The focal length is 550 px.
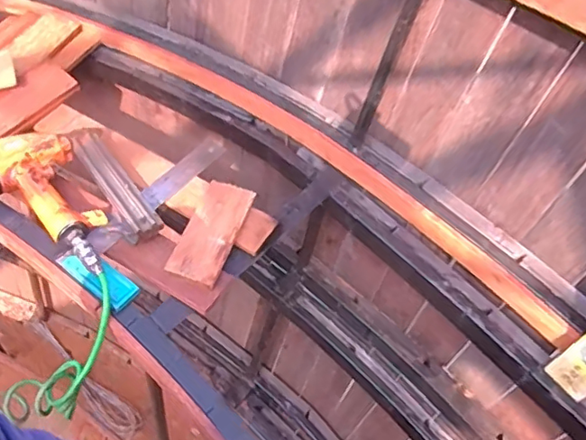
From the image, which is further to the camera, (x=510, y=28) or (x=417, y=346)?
(x=417, y=346)

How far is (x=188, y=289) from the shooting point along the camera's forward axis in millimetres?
670

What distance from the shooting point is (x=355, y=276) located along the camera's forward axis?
936 mm

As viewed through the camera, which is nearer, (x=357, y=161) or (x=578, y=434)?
(x=578, y=434)

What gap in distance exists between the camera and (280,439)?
1128mm

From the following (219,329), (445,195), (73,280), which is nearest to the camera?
(73,280)

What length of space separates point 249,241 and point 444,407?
1.366 ft

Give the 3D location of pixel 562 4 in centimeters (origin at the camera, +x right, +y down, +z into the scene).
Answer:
(24.1, -19.5, 58.7)

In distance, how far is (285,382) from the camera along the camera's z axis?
3.782 ft

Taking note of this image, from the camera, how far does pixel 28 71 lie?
0.82 metres

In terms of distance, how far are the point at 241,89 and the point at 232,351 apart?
1.913ft

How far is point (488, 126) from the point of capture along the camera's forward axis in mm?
729

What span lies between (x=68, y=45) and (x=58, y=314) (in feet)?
2.78

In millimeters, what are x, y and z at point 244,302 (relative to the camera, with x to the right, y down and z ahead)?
(-109, 179, 1163)

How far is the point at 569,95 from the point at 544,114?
31 mm

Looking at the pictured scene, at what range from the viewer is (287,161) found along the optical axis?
2.838 ft

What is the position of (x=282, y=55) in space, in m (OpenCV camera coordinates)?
(-0.024, -0.242, 0.868)

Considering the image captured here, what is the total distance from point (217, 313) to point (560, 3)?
2.714 feet

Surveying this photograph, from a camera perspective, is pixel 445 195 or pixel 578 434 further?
pixel 445 195

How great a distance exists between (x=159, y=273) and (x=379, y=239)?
1.000ft

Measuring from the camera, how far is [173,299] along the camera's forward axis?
2.181 ft

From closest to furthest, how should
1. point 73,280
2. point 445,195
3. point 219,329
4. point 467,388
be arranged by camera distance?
point 73,280
point 445,195
point 467,388
point 219,329

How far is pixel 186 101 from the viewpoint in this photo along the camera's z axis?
0.92 metres
